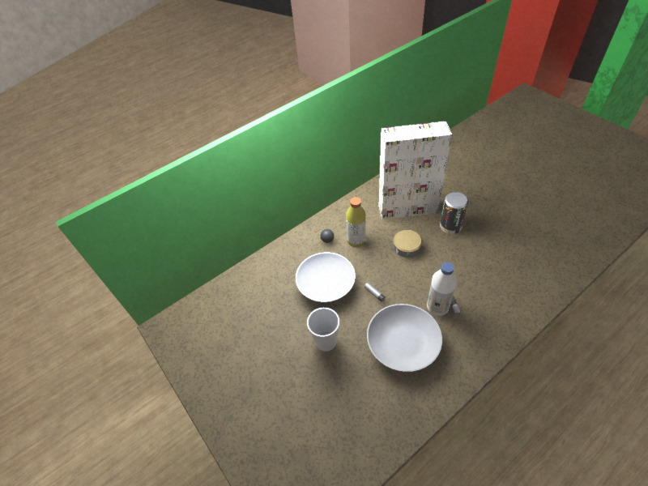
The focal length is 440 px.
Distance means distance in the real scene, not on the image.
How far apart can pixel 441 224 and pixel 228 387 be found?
2.517 ft

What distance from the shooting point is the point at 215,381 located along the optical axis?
1.115 metres

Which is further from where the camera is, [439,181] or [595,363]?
[595,363]

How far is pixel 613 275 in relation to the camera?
2011mm

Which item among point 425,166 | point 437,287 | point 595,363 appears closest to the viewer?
point 437,287

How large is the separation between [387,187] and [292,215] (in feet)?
1.462

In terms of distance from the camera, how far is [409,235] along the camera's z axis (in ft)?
4.337

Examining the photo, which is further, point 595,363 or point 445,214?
point 595,363

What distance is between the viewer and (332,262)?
4.267ft

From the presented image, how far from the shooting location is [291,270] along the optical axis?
1316 millimetres

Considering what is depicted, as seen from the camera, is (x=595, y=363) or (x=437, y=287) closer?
(x=437, y=287)

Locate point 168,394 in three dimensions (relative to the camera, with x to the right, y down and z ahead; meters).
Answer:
(-0.632, 0.616, 1.810)

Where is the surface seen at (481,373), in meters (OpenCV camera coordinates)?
(0.383, 0.316, 1.080)

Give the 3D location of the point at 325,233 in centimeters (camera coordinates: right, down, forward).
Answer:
(0.4, -2.8, 134.1)

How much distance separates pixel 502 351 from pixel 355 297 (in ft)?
1.307

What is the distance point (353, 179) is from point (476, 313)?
0.762m

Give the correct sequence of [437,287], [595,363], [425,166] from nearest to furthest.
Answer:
1. [437,287]
2. [425,166]
3. [595,363]

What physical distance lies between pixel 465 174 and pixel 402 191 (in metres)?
0.323

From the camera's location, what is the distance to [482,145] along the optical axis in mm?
1606

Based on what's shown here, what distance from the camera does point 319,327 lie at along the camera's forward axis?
1.153m

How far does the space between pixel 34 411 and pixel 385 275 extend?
61.63 inches

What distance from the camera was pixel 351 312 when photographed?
121.2cm

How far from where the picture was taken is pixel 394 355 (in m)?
1.119
